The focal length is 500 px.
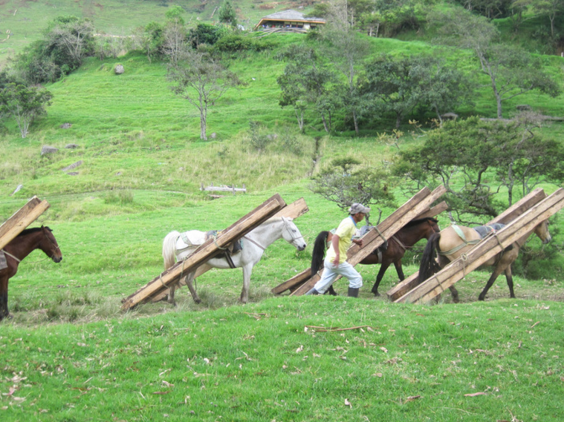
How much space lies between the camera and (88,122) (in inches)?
2019

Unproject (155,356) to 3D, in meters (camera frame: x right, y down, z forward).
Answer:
(-1.94, 2.24, 7.68)

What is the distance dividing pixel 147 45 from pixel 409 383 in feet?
239

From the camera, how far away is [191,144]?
147ft

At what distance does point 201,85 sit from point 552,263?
38525 mm

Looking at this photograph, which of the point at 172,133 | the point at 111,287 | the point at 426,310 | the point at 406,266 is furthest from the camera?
the point at 172,133

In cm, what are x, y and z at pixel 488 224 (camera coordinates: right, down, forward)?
(513, 33, 1245)

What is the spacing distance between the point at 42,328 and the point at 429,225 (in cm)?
954

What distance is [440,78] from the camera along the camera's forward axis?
47.8 meters

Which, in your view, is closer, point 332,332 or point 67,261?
point 332,332

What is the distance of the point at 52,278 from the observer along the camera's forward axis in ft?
53.9

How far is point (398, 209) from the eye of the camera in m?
11.9

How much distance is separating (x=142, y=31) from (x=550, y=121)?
5591cm

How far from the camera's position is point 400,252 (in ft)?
43.6

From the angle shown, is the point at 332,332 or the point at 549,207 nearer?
the point at 332,332

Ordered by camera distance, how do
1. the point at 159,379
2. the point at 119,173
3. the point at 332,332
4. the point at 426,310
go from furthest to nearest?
the point at 119,173 > the point at 426,310 > the point at 332,332 > the point at 159,379

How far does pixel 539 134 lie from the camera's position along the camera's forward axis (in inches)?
842

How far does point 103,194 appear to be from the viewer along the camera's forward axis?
30237 mm

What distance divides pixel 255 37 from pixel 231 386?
73.9 metres

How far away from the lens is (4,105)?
1943 inches

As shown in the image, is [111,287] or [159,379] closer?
[159,379]

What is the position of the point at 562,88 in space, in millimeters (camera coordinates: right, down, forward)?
(30891, -13481, 55211)

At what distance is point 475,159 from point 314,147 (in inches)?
1073
